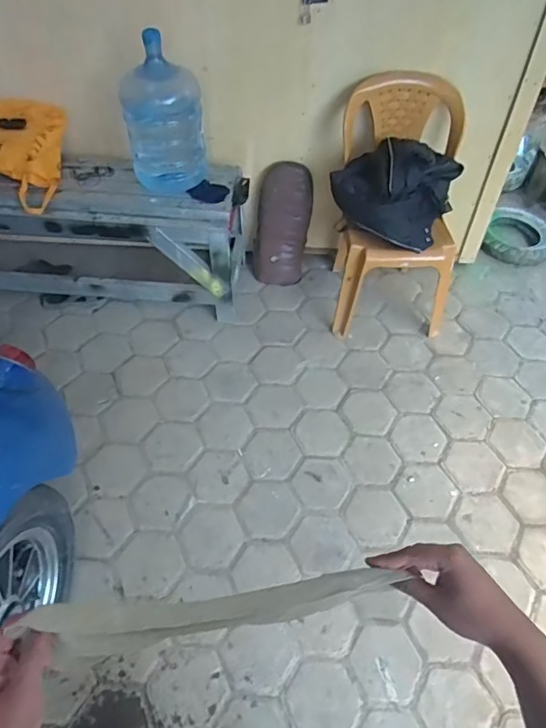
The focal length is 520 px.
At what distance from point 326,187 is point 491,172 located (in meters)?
0.65

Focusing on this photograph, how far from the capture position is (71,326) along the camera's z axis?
2069mm

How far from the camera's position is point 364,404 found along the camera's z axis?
6.272ft

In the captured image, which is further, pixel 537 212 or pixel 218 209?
pixel 537 212

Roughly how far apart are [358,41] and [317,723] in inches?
79.13

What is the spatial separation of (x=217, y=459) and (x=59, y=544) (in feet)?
1.91

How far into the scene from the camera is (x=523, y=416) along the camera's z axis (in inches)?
74.45

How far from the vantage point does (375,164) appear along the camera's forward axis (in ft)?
5.76

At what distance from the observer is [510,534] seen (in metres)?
1.59

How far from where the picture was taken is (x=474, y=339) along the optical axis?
7.110 feet

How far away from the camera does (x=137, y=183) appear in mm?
1824

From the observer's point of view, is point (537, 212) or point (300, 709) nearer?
point (300, 709)

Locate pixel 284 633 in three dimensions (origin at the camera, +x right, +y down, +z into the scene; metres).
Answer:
(0.032, 0.742, 1.416)

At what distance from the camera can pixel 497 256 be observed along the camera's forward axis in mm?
2371

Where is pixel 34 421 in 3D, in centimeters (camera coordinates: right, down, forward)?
(-57.9, 14.0, 125.2)

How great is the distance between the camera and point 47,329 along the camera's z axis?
205.2 cm

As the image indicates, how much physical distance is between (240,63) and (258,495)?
4.852 feet

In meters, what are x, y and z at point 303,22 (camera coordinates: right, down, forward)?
(0.099, -1.098, 1.654)

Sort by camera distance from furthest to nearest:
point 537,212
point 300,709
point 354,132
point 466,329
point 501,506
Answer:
1. point 537,212
2. point 466,329
3. point 354,132
4. point 501,506
5. point 300,709

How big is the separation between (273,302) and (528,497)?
1.22m

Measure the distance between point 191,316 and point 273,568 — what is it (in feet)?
3.49

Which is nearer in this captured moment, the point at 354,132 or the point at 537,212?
the point at 354,132

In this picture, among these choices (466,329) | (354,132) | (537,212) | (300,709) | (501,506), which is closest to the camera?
(300,709)
